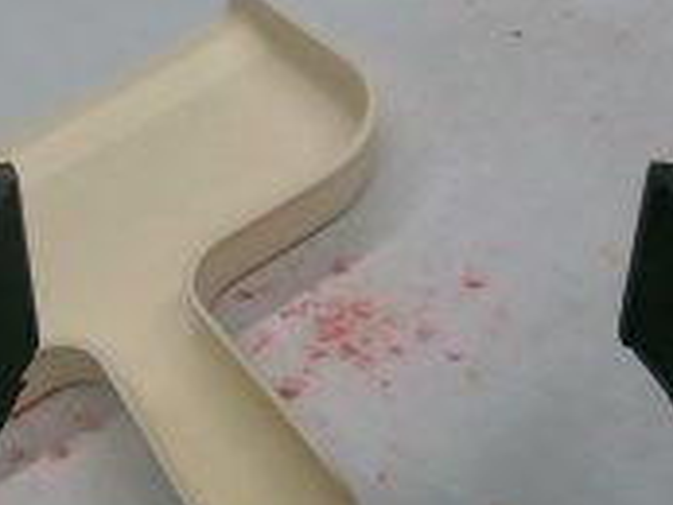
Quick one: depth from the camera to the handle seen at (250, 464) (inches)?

about 7.0 in

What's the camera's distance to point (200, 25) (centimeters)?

about 28.4 cm

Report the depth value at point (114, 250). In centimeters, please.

about 22.3 cm

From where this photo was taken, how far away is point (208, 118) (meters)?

about 0.256 m

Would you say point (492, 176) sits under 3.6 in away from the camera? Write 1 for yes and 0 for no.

0

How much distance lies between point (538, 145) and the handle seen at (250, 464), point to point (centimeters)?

about 11.6 cm

